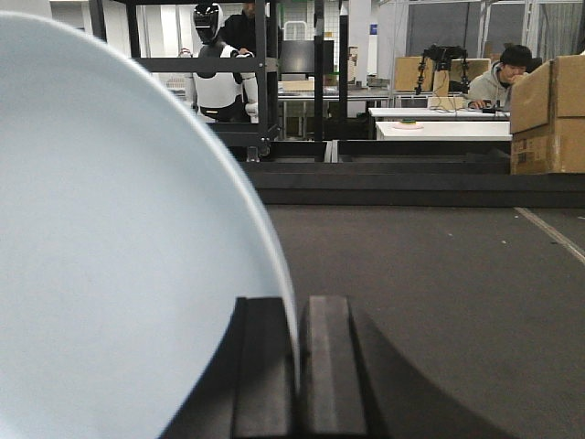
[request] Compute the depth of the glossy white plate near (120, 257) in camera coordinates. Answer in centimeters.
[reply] about 13.9 cm
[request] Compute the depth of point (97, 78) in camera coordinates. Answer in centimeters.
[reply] about 12.9 cm
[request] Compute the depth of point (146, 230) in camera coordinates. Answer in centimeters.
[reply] about 13.7 cm
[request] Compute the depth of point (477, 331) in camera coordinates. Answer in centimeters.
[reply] about 58.1 cm
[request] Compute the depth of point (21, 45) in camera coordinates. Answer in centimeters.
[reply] about 12.9 cm
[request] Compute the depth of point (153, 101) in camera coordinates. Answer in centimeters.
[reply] about 11.9 cm
